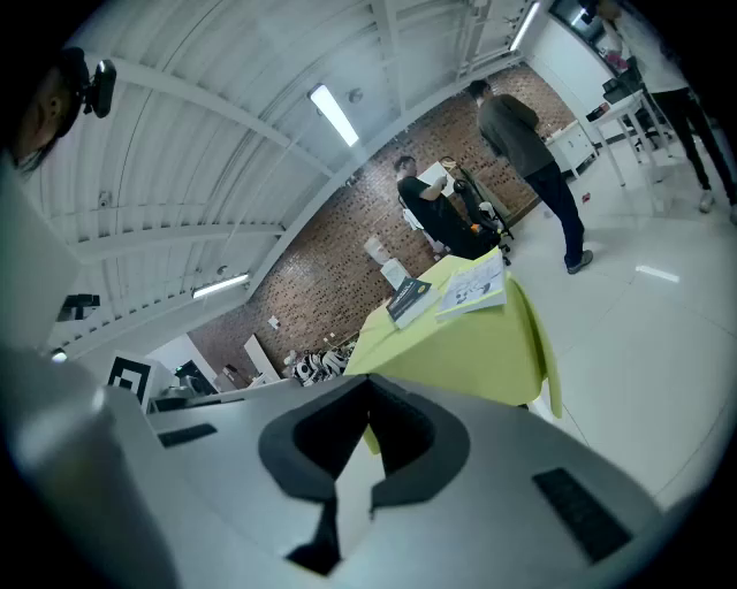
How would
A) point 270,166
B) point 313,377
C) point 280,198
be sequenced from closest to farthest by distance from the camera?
point 270,166
point 280,198
point 313,377

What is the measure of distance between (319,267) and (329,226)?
821mm

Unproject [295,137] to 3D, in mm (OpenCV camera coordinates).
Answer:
(-839, -1816, 1539)

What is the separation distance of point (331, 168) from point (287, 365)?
14.762 ft

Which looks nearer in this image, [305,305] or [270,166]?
[270,166]

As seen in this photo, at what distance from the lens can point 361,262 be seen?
10.234 feet

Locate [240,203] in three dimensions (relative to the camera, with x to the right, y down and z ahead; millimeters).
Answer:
(-1819, -1285, 1998)

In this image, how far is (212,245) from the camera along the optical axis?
212.0 cm

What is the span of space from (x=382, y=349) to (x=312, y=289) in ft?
10.442

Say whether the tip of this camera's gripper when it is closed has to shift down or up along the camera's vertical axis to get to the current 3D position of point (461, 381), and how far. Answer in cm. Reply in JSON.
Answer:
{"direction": "down", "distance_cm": 18.6}

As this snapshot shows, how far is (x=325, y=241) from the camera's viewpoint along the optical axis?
3.143 meters

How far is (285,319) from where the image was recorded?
12.783ft

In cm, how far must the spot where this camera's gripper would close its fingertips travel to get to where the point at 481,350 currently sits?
41.7

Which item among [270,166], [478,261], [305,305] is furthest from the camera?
[305,305]

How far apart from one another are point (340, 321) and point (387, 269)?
1.541 meters

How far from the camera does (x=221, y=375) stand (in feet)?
18.018

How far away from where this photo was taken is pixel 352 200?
2835 millimetres

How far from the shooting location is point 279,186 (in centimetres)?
237.1

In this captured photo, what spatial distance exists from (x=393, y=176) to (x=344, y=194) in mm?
895

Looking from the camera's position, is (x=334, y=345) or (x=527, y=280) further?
(x=334, y=345)

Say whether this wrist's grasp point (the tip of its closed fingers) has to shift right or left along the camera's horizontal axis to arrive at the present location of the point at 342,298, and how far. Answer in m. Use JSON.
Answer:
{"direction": "left", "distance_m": 0.481}

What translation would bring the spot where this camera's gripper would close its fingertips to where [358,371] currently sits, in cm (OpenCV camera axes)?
(-2.0, 19.8, 42.1)

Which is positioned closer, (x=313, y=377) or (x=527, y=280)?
(x=527, y=280)

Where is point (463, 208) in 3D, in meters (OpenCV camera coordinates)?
(1.520, -1.328, 2.388)

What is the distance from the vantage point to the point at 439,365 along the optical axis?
41.8cm

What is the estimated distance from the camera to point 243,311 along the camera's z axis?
4.188m

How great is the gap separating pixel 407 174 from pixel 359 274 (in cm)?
201.2
